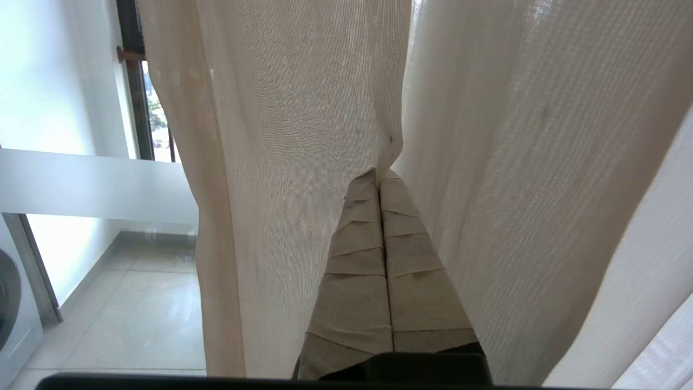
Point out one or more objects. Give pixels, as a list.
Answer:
- frosted band (92, 186)
- sheer fabric (303, 163)

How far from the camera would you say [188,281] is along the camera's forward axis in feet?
5.64

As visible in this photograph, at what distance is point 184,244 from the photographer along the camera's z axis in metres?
1.89
